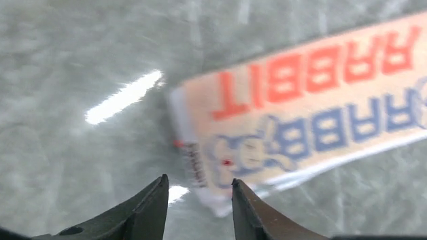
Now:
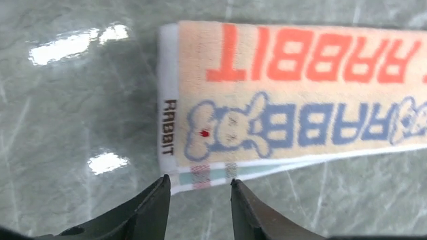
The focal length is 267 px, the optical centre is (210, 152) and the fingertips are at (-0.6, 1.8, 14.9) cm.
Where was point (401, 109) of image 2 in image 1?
[421, 92]
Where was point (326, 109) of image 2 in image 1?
[335, 114]
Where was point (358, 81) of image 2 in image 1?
[362, 79]
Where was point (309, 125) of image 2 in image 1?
[323, 132]
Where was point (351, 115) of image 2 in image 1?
[363, 112]
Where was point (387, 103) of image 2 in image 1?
[399, 91]
